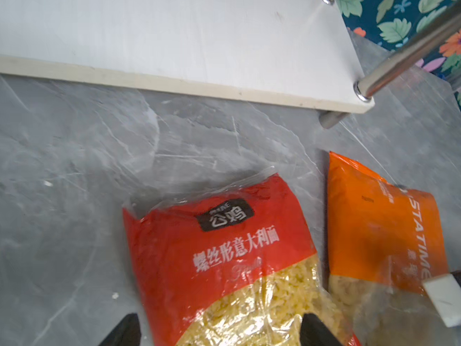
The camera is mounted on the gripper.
If we only count the gripper's forward direction, how far is the red pack near column 228, row 271 from the fingertips? approximately 7.4 cm
How far do I need to slide sideways to line up with the red pack near column 228, row 271? 0.5 cm to the right
